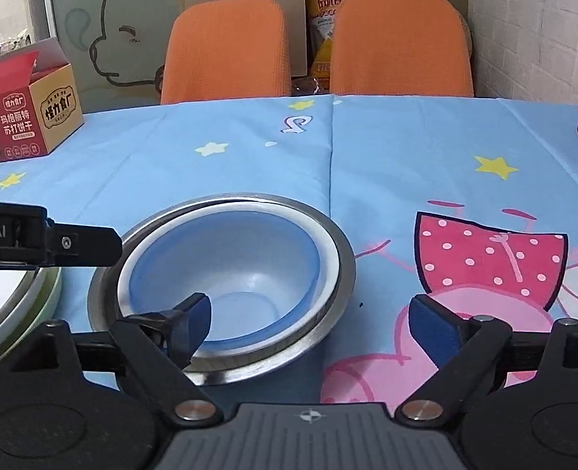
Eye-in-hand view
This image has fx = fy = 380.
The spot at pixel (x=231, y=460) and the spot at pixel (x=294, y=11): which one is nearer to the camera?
The spot at pixel (x=231, y=460).
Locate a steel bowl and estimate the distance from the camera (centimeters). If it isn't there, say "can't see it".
(x=343, y=258), 19.4 cm
